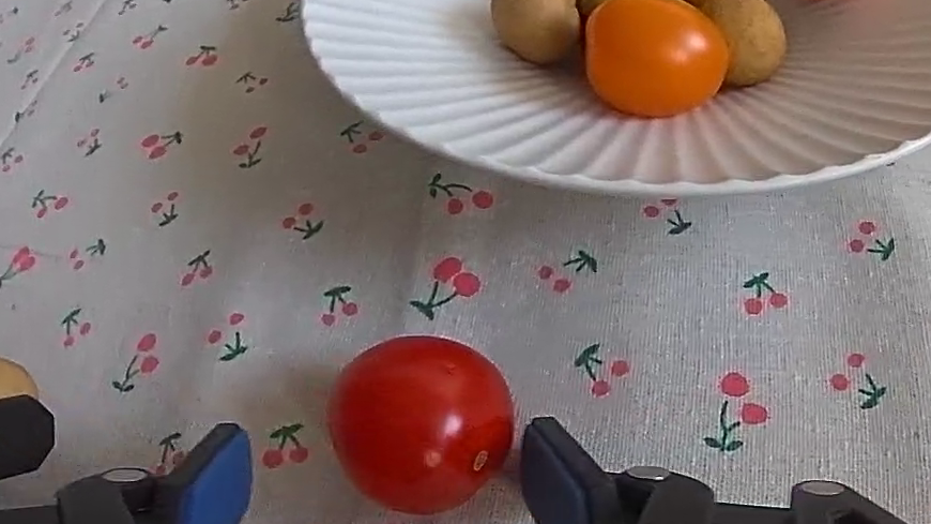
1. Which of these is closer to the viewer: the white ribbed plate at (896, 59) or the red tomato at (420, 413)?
The red tomato, I think.
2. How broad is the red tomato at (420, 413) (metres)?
I'd say 0.036 m.
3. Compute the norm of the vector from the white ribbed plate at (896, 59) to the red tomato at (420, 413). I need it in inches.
Straight line: 6.1 in.
